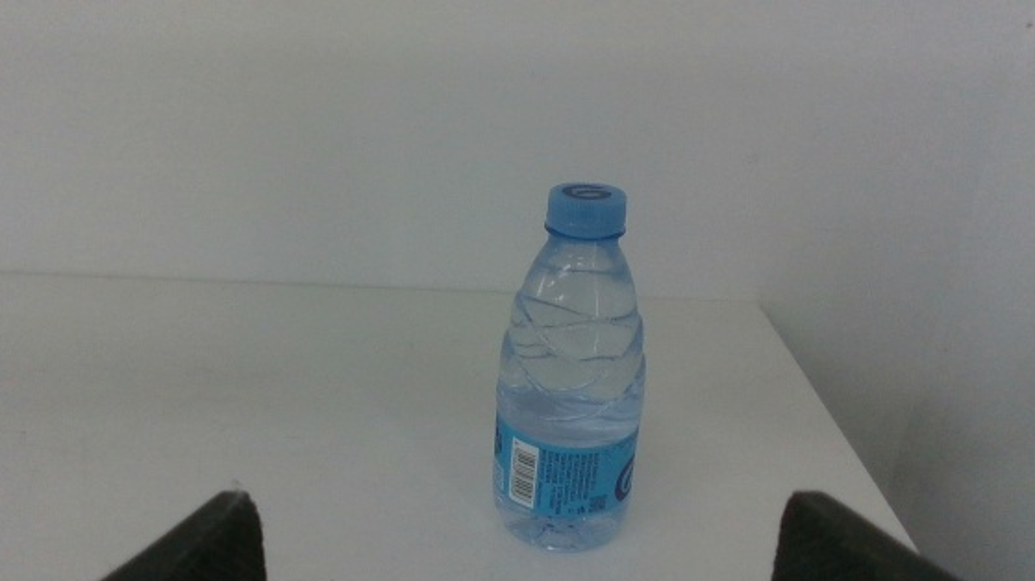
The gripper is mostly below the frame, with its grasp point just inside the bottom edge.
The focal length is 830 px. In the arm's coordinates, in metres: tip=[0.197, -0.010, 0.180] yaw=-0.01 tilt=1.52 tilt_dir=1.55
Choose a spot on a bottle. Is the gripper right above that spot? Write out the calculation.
Bottle: pixel (573, 378)
Where the gripper would land: below the picture
Error right in the picture ≈ 0.038 m
Error up in the picture ≈ 0.217 m
Picture right, in the arm's axes = (cos(yaw), sin(yaw)) = (cos(-0.01), sin(-0.01)) = (1.000, -0.010)
Picture up, in the arm's axes = (-sin(yaw), cos(yaw)) = (0.010, 1.000)
Move = error right × picture right + error up × picture up = 0.038 × (1.000, -0.010) + 0.217 × (0.010, 1.000) = (0.040, 0.217) m
New position = tip + move = (0.197, -0.010) + (0.040, 0.217) = (0.237, 0.207) m
Distance to move = √(0.040² + 0.217²) = 0.221 m
Lined up (within 0.02 m)? 0.221 ≥ 0.02, so no
